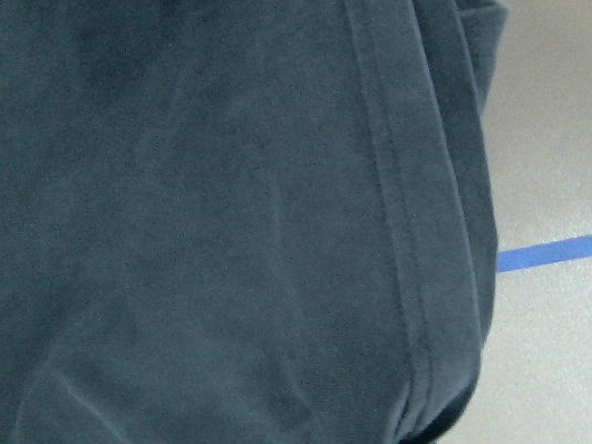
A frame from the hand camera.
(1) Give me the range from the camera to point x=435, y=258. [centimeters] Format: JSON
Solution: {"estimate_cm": 17.4}
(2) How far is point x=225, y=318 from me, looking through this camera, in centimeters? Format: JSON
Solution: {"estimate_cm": 20.6}
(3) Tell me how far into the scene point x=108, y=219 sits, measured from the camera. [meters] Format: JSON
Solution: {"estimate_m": 0.225}
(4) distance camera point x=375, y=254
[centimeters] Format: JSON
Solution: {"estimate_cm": 18.2}
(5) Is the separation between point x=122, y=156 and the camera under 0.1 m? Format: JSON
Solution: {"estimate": false}
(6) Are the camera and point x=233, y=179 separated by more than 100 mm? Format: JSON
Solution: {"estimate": true}
